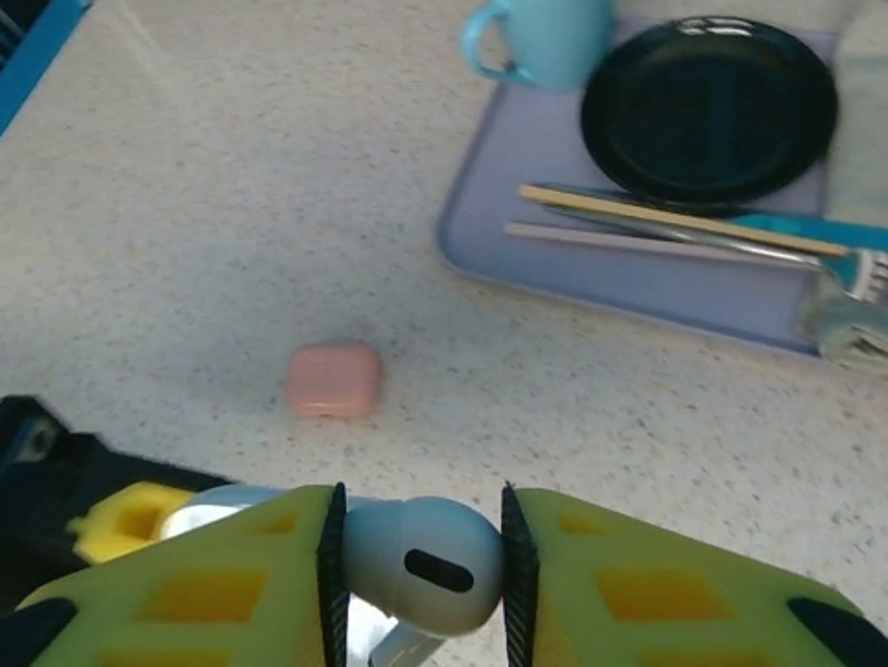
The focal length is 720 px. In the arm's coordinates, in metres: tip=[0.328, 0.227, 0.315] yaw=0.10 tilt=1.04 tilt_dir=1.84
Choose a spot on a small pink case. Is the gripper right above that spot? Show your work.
Small pink case: at (336, 378)
Where the gripper would land: (426, 524)
Gap right in the picture ≈ -0.132 m
Gap up in the picture ≈ 0.145 m
Picture right, in the arm's axes = (cos(yaw), sin(yaw)) = (cos(0.10), sin(0.10)) = (0.995, 0.100)
Picture up, in the arm's axes = (-sin(yaw), cos(yaw)) = (-0.100, 0.995)
Move = gap right * picture right + gap up * picture up = -0.132 * (0.995, 0.100) + 0.145 * (-0.100, 0.995) = (-0.146, 0.131) m
Goal = tip + move = (0.328, 0.227) + (-0.146, 0.131) = (0.182, 0.358) m
Distance to move = sqrt((-0.146)^2 + 0.131^2) = 0.196 m
Lined up (within 0.02 m)? 0.196 >= 0.02, so no
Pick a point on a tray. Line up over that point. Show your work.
Tray: at (559, 268)
Where the gripper would land: (426, 524)
Gap right in the picture ≈ 0.004 m
Gap up in the picture ≈ 0.207 m
Picture right, in the arm's axes = (cos(yaw), sin(yaw)) = (cos(0.10), sin(0.10)) = (0.995, 0.100)
Picture up, in the arm's axes = (-sin(yaw), cos(yaw)) = (-0.100, 0.995)
Move = gap right * picture right + gap up * picture up = 0.004 * (0.995, 0.100) + 0.207 * (-0.100, 0.995) = (-0.017, 0.206) m
Goal = tip + move = (0.328, 0.227) + (-0.017, 0.206) = (0.311, 0.433) m
Distance to move = sqrt((-0.017)^2 + 0.206^2) = 0.207 m
Lined up before the move (within 0.02 m)? 0.207 >= 0.02, so no
